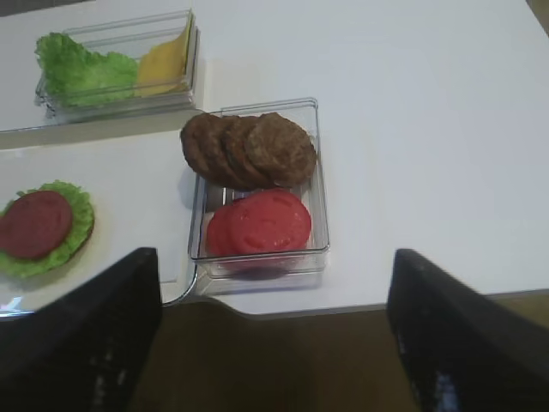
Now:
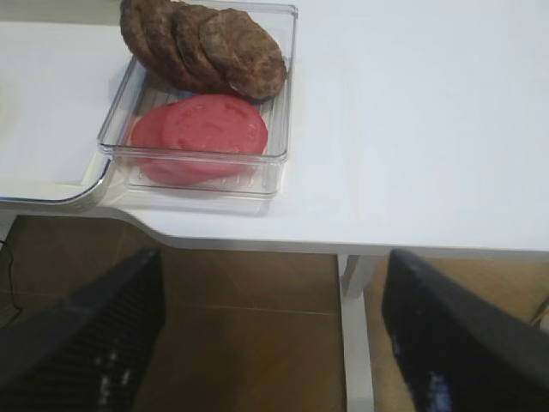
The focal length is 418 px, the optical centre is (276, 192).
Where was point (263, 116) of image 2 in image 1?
[303, 198]
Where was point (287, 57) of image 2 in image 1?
[314, 136]
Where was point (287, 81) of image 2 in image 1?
[318, 160]
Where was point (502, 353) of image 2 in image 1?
on the gripper
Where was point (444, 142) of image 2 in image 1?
[458, 196]
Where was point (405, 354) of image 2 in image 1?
on the gripper
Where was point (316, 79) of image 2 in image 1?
[342, 152]
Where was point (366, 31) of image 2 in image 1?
[378, 96]
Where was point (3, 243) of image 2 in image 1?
hidden
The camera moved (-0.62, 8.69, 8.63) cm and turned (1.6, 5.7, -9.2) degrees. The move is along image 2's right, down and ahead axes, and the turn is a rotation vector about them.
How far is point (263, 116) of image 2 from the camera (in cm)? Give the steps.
In image 1: (303, 198)
Lens distortion: small
Without the rotation = (303, 198) rotated by (-1.6, -5.7, 9.2) degrees = (259, 211)
Disparity in y = 211 - 116 = 95 px
Pixels from centre = 211 - 192 = 19 px
Depth = (focal length * move down - pixels from centre * move ahead) / disparity = (418 * 8.69 - 19 * 8.63) / 95 = (3632.42 - 163.97) / 95 = 3468.45 / 95 = 36.5 cm
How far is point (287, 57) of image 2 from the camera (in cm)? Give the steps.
In image 1: (314, 136)
Lens distortion: small
Without the rotation = (314, 136) rotated by (-1.6, -5.7, 9.2) degrees = (280, 151)
Disparity in y = 151 - 57 = 94 px
Pixels from centre = 151 - 192 = -41 px
Depth = (focal length * move down - pixels from centre * move ahead) / disparity = (418 * 8.69 - (-41) * 8.63) / 94 = (3632.42 - (-353.83)) / 94 = 3986.25 / 94 = 42.4 cm
